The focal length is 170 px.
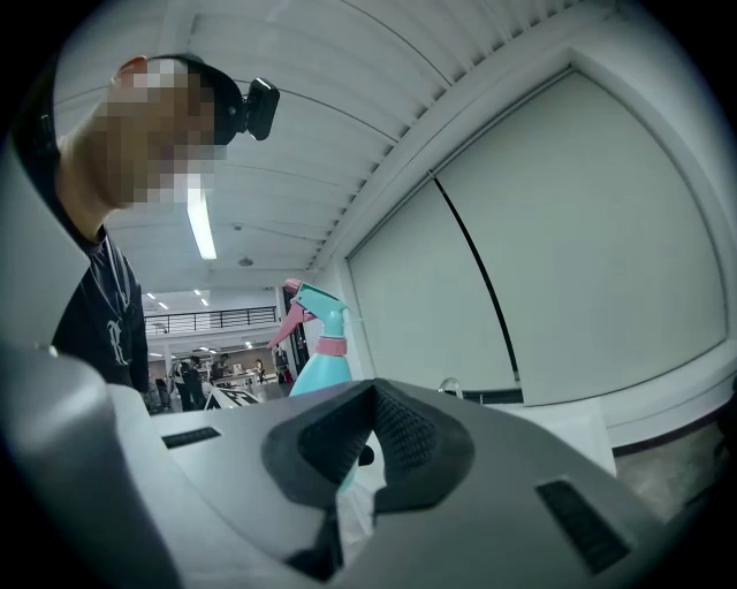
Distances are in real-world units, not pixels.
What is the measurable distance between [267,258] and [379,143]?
2.348 meters

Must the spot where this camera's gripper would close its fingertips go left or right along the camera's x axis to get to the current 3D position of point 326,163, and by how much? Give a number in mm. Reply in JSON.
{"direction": "left", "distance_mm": 446}

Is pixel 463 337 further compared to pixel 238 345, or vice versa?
pixel 238 345

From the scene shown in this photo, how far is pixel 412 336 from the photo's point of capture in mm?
1819

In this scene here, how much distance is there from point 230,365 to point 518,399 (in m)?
9.281

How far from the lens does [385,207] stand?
1.859 m

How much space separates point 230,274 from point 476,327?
3610 mm

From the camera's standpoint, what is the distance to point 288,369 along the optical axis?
265.45 inches

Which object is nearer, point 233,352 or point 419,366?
point 419,366

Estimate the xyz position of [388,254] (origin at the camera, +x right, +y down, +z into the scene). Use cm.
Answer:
(18.5, -47.4, 201.9)

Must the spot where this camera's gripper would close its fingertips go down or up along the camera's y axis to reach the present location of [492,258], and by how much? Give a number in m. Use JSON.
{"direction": "up", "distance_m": 0.329}

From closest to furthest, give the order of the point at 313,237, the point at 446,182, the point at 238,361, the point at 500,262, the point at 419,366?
the point at 500,262 → the point at 446,182 → the point at 419,366 → the point at 313,237 → the point at 238,361

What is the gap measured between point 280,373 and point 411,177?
8.128m

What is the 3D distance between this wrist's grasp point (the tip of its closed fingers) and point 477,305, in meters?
1.437

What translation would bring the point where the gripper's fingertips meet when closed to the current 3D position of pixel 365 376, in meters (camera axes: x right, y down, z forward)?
(-0.097, 1.100, 2.197)

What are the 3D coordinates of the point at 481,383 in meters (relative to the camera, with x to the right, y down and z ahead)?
(0.924, 0.756, 1.241)

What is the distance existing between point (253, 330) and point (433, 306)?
8.172 meters

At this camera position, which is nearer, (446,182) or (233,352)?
(446,182)

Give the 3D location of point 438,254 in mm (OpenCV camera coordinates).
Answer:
(597, -367, 1517)

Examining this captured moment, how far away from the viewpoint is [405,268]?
6.002ft

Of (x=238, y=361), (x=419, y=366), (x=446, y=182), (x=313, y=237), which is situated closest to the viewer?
(x=446, y=182)

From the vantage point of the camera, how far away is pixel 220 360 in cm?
591.8

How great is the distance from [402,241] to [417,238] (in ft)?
0.654

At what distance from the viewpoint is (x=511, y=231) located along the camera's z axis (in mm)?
1008

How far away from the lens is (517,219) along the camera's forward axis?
962 mm

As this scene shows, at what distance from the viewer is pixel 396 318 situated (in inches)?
78.38

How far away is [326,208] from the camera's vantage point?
2.018 metres
